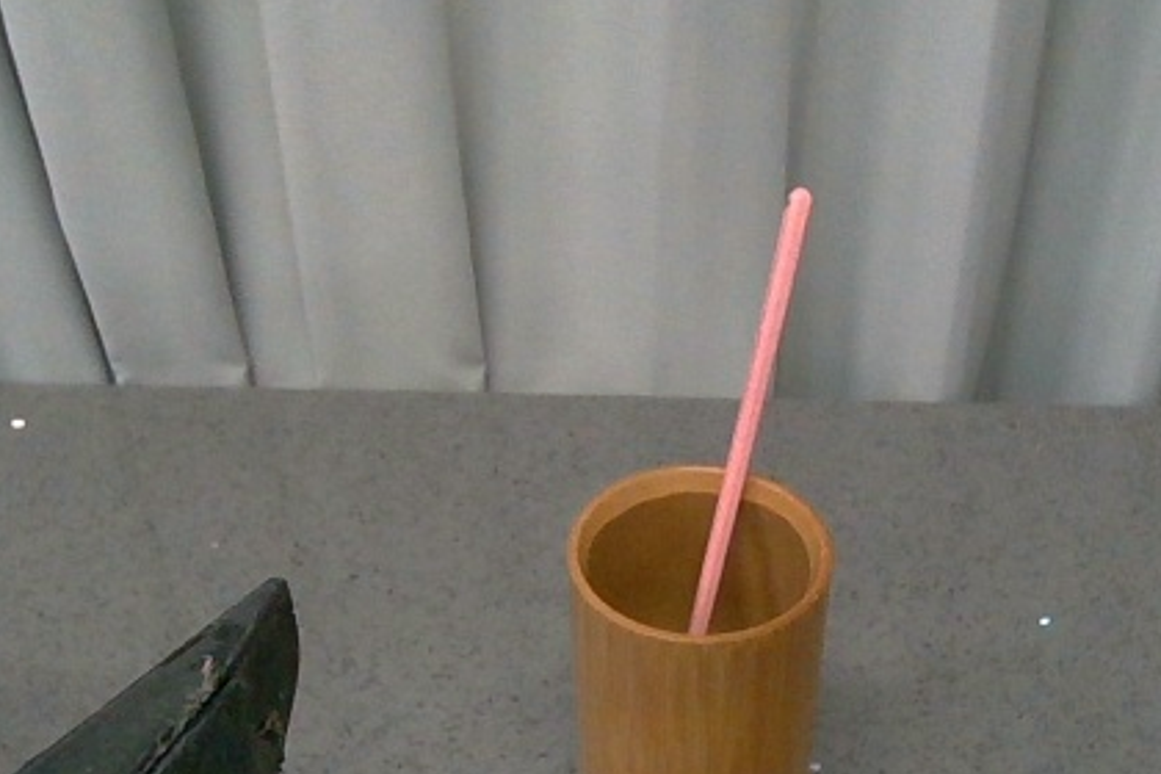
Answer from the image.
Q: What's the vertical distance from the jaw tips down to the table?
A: 11.1 inches
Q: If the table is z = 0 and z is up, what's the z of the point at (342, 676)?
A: 0.0 inches
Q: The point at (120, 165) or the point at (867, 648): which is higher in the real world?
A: the point at (120, 165)
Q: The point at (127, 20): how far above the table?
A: 8.6 inches
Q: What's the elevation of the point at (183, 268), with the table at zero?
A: 3.2 inches
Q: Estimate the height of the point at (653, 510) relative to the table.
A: 4.7 inches
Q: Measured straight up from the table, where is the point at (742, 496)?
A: 4.9 inches
